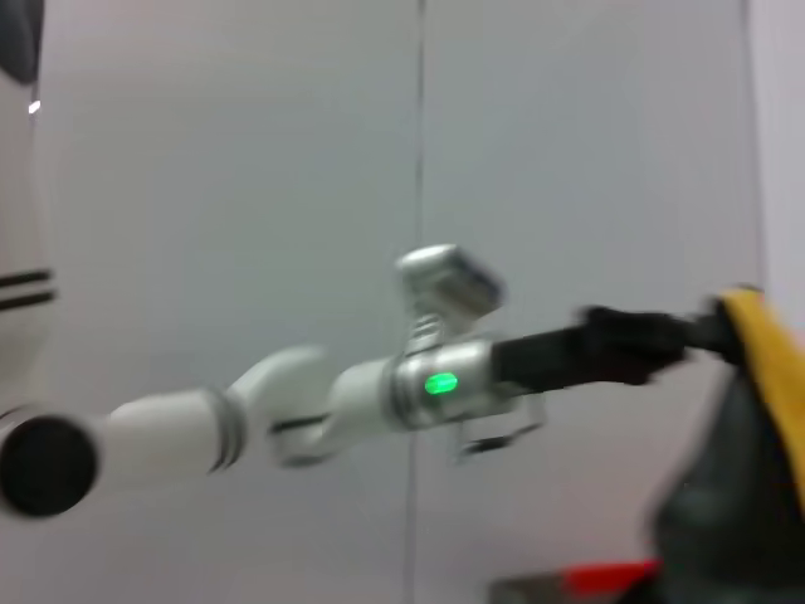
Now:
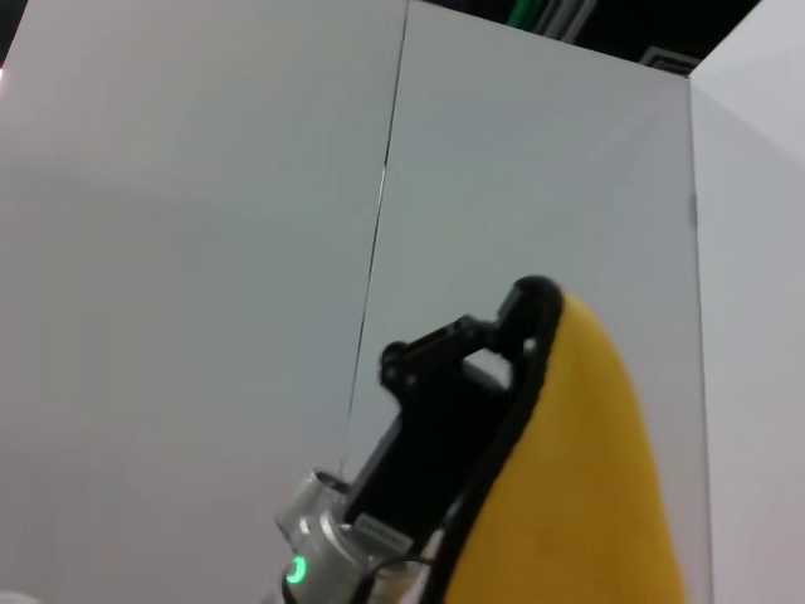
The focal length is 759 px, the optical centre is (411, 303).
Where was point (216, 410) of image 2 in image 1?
[294, 286]
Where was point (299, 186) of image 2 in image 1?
[334, 64]
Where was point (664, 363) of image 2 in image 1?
[707, 184]
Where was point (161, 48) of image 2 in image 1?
out of view
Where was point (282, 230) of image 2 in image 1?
[325, 111]
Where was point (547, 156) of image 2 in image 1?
out of view
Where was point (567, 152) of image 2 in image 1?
out of view
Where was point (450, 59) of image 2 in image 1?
out of view
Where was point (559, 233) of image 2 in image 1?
[594, 69]
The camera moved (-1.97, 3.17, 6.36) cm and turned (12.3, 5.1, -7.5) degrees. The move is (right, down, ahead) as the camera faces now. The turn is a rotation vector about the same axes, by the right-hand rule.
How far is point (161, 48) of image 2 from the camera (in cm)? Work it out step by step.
In image 1: out of view, so can't triangulate
Depth by eye ≈ 83.6 cm
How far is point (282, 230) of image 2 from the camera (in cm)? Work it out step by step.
In image 1: (325, 111)
Lens distortion: small
Without the rotation = (325, 111) rotated by (-12.3, -5.1, 7.5) degrees = (274, 263)
Shift in y = 263 - 230 = 33 px
Pixels from centre = 263 - 303 = -40 px
Depth = (focal length × move down - pixels from centre × move ahead) / shift = (759 × 3.17 - (-40) × 6.36) / 33 = (2406.03 - (-254.4)) / 33 = 2660.43 / 33 = 80.6 cm
